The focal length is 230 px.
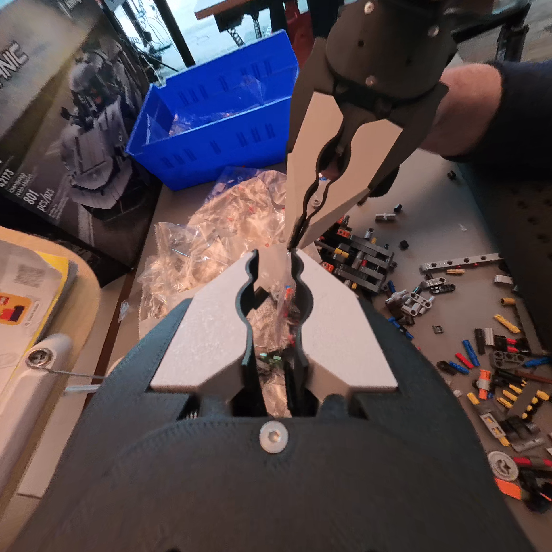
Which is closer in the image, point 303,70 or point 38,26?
point 303,70

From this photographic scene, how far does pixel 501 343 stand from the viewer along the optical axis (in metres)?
0.217

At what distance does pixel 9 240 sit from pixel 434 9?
304 mm

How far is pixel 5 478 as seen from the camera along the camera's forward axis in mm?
125

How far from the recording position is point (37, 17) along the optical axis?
29.2 centimetres

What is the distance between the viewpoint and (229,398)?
7.4 centimetres

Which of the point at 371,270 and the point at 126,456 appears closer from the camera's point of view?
the point at 126,456

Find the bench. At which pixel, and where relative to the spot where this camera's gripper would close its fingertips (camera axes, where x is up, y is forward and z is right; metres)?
[442, 185], offset (0.106, 0.158, 0.222)

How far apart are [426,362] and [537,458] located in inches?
8.92

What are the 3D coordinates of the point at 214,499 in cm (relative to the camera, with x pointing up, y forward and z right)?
(-4.0, 4.1, -1.1)

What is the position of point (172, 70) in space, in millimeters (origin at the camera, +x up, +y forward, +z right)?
(2264, 2556, -1141)

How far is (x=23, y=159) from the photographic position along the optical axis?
0.268 meters

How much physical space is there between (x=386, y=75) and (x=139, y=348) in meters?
0.193

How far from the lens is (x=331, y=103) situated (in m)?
0.149

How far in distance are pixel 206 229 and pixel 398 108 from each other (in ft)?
0.824

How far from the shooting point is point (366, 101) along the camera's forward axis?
0.151 m

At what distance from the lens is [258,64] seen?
439 mm

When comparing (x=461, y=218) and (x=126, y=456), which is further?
(x=461, y=218)
